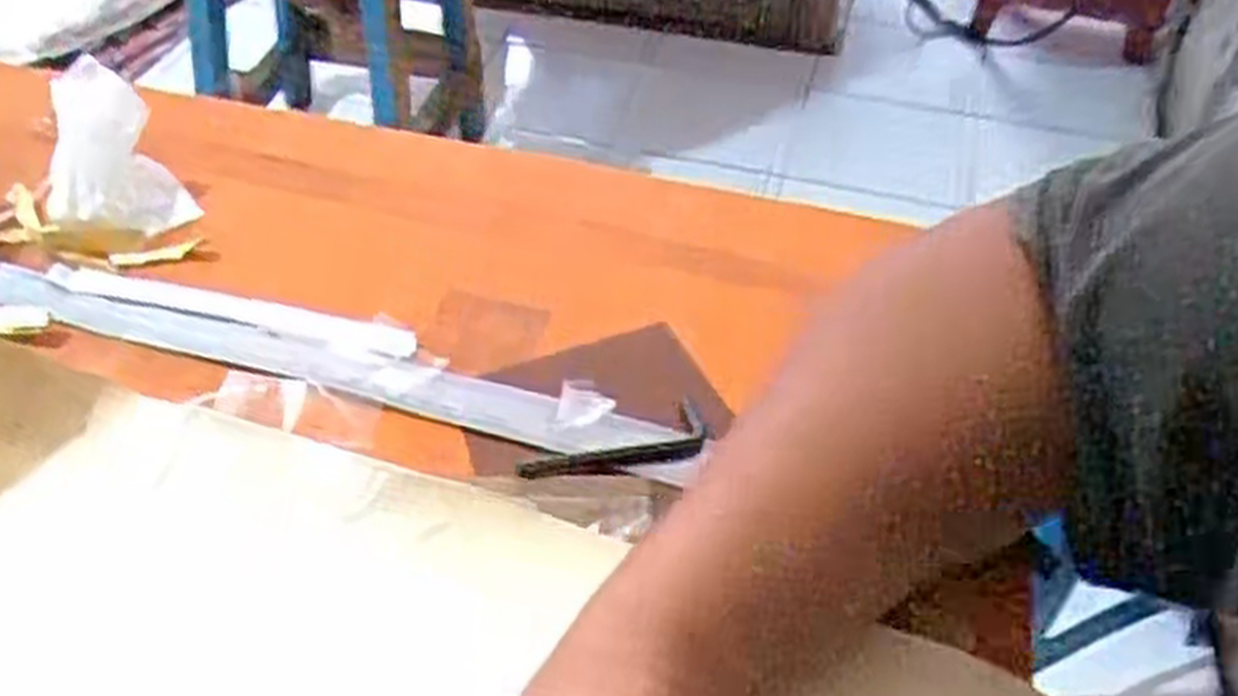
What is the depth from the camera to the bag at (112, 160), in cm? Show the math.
Opposite edges: (92, 56), (92, 227)
Real size parallel to the image plane ≈ 8.0 cm
Size in the image = 227 - 56 = 171 px
Focal length ≈ 1160 px
Depth = focal length × real size / size in the image = 1160 × 8.0 / 171 = 54.3 cm
